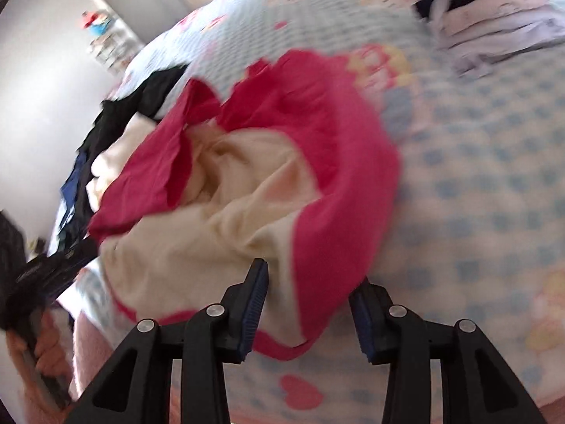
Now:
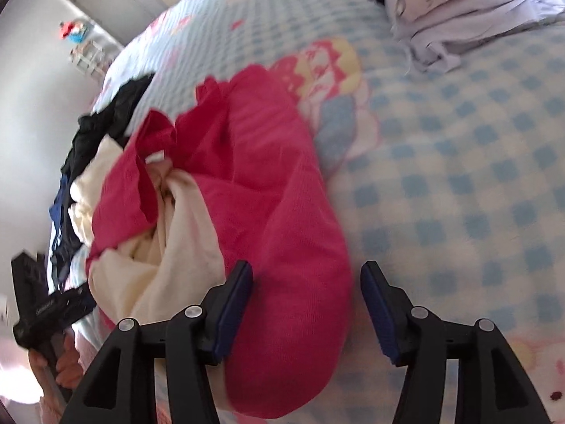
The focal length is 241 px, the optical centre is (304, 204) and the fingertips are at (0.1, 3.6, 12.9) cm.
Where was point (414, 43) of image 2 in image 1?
[451, 53]
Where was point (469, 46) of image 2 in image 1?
[497, 59]
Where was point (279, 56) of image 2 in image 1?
[330, 54]
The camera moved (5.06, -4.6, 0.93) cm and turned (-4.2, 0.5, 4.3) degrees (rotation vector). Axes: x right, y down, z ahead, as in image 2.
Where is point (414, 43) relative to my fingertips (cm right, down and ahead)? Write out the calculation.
Match in image 1: (451, 53)
Lens distortion: too large to triangulate
Depth ≈ 16.9 cm
Right of the camera ≈ 10.2 cm
Down from the camera ≈ -15.0 cm
Offset = (right, down, depth) − fingertips = (10.2, -15.0, 16.9) − (0.1, 3.6, 12.9) = (10.1, -18.6, 4.0) cm
Between the fingers? no
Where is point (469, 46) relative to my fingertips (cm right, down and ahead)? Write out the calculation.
Match in image 1: (497, 59)
Lens distortion: too large to triangulate
Depth ≈ 13.9 cm
Right of the camera ≈ 14.6 cm
Down from the camera ≈ -13.9 cm
Offset = (right, down, depth) − fingertips = (14.6, -13.9, 13.9) − (0.1, 3.6, 12.9) = (14.5, -17.5, 1.0) cm
Between the fingers? no
